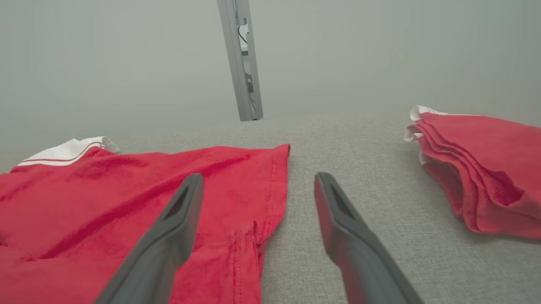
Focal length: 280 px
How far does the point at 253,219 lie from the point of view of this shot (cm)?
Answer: The point at 253,219 sits about 24.3 centimetres away.
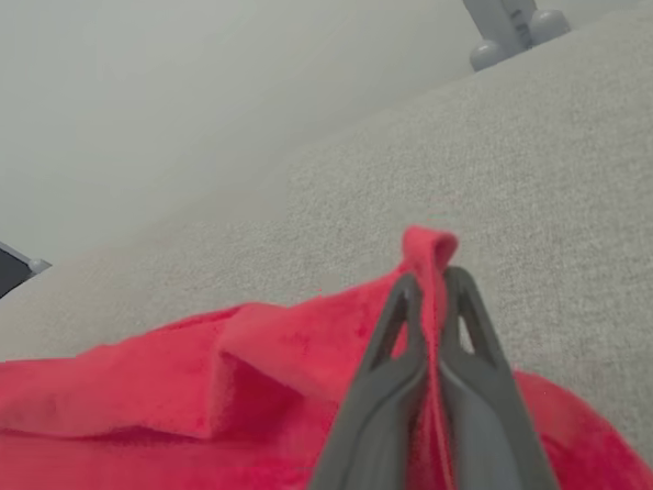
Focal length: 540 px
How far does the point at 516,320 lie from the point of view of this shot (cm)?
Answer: The point at 516,320 sits about 18.6 centimetres away.
